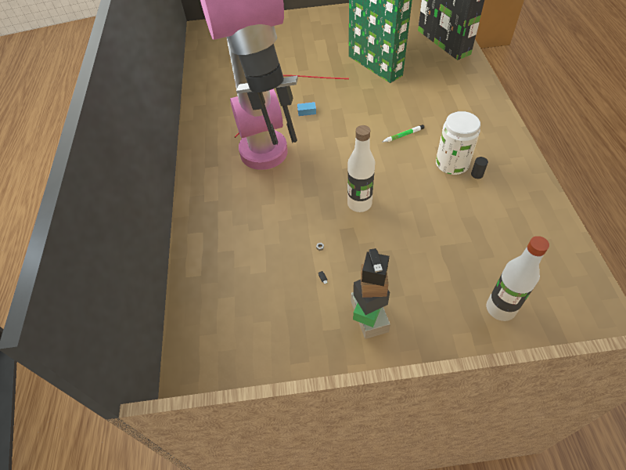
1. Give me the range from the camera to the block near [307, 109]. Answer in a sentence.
It's 132.8 cm away.
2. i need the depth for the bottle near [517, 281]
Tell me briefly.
Roughly 83.1 cm from the viewpoint.
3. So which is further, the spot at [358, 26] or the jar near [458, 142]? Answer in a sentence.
The spot at [358, 26] sits farther back.
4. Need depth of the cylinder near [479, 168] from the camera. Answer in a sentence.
The depth is 114.0 cm.
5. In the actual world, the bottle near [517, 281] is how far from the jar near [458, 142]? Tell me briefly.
About 39.6 cm, straight-line.
